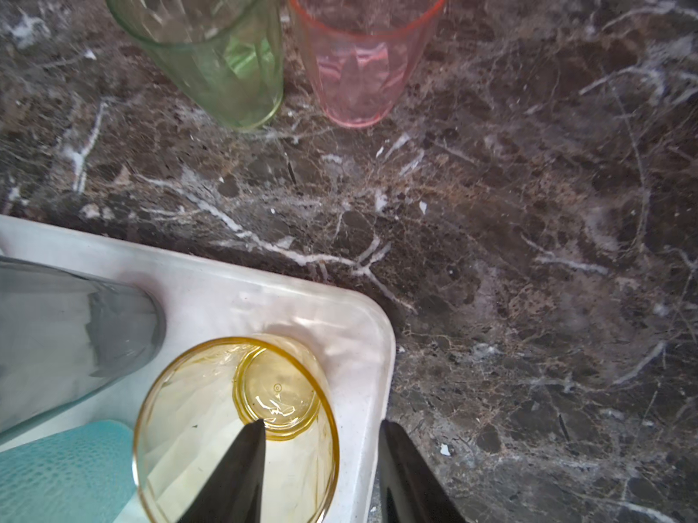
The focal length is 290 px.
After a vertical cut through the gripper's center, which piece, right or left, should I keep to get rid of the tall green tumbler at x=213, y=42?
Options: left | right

right

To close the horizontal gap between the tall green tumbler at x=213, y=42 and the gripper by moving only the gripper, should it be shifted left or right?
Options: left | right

left

